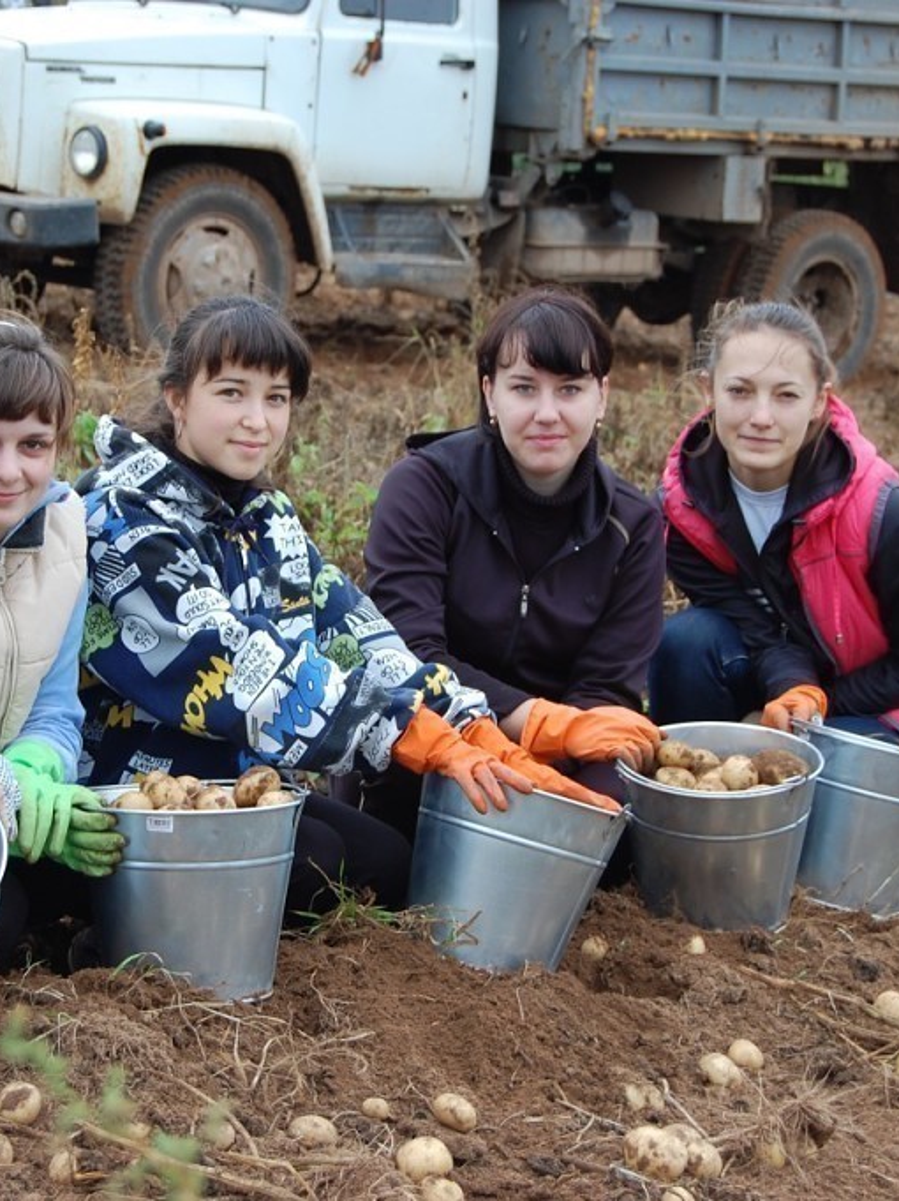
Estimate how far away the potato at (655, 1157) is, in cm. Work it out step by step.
Opposite edges: (623, 1151), (689, 1151)
Actual span ≈ 9.4 cm
Span in the image = 689 - 623 = 66 px
Focal length ≈ 1810 px
Depth = focal length × actual span / span in the image = 1810 × 9.4 / 66 = 257.8 cm
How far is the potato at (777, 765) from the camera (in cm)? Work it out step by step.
Opposite edges: (754, 767), (809, 767)
Actual span ≈ 10.5 cm
Span in the image = 809 - 754 = 55 px
Depth = focal length × actual span / span in the image = 1810 × 10.5 / 55 = 345.5 cm
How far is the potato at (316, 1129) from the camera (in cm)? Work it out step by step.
Opposite edges: (288, 1132), (338, 1133)
Actual span ≈ 7.1 cm
Span in the image = √((338 - 288)² + (1133 - 1132)²) = 50 px
Depth = focal length × actual span / span in the image = 1810 × 7.1 / 50 = 257.0 cm
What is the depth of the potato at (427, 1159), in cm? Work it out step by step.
Opposite edges: (394, 1159), (453, 1159)
Actual span ≈ 8.1 cm
Span in the image = 453 - 394 = 59 px
Depth = focal length × actual span / span in the image = 1810 × 8.1 / 59 = 248.5 cm
